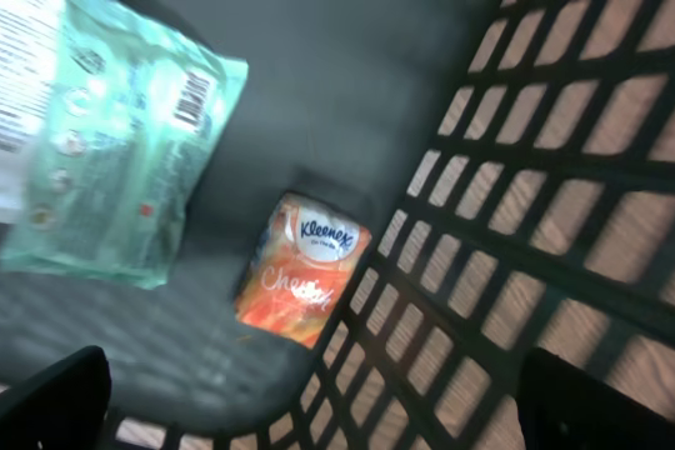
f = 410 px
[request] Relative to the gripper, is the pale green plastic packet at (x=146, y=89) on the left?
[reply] Yes.
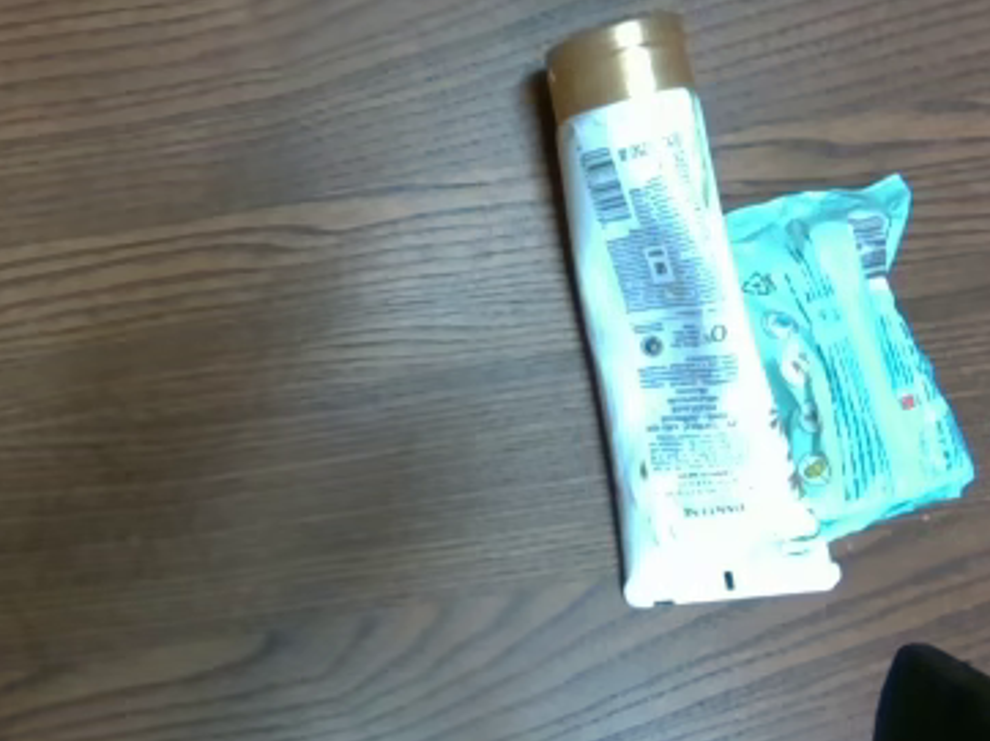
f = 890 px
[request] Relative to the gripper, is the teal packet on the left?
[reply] No.
